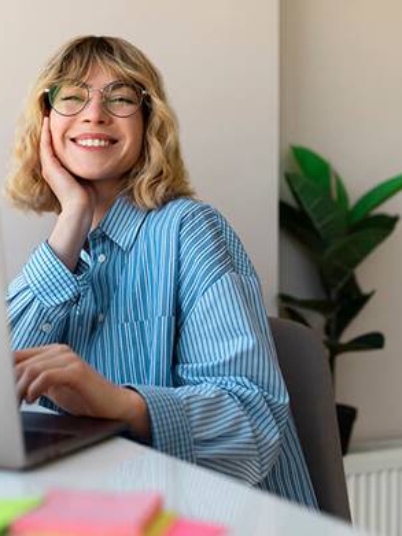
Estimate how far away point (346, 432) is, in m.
2.36
